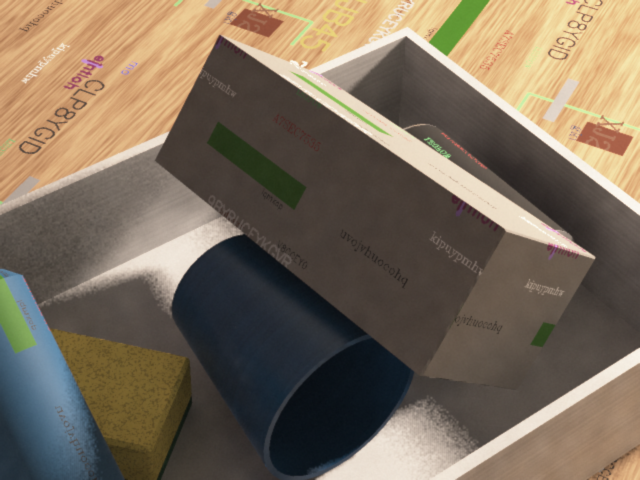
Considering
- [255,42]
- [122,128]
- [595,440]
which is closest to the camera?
[595,440]

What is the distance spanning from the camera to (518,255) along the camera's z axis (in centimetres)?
60.2

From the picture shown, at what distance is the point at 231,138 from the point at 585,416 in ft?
0.70

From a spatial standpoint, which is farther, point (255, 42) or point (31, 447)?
point (255, 42)

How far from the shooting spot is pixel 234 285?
0.67m

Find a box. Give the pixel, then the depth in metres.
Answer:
[373, 218], 0.628 metres

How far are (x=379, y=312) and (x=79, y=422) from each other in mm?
136

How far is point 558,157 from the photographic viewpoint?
2.464 feet

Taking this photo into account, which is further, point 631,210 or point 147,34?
point 147,34

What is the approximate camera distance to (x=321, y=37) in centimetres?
94.3

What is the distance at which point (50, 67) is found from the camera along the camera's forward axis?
91.2 cm

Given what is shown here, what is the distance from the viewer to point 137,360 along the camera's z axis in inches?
27.10

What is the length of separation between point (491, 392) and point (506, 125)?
15.0 centimetres

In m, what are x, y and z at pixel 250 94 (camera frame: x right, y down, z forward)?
(-0.034, -0.070, 0.687)

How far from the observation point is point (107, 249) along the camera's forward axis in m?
0.77

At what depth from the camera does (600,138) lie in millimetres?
876

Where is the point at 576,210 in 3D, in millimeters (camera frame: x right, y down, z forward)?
(136, -16, 757)
